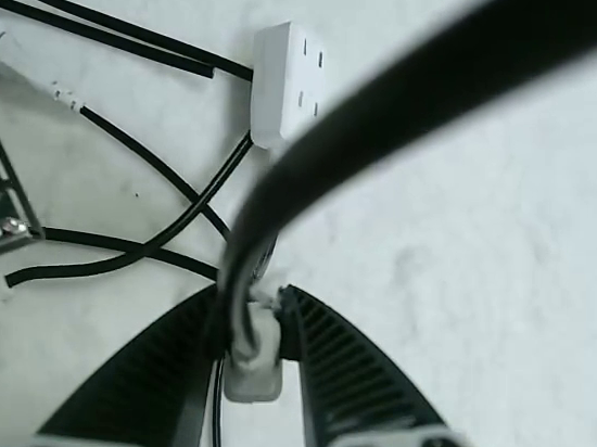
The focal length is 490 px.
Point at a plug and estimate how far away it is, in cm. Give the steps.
Location: (289, 91)
Edge pixels: (253, 87), (324, 91)
Span in pixels = sqrt((324 - 253)^2 + (91 - 87)^2) = 71 px
True span: about 3.1 cm
Distance = focal length * true span / span in pixels = 490 * 3.1 / 71 = 21.4 cm
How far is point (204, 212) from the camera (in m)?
0.215
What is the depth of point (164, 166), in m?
0.216
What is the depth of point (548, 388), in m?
0.215
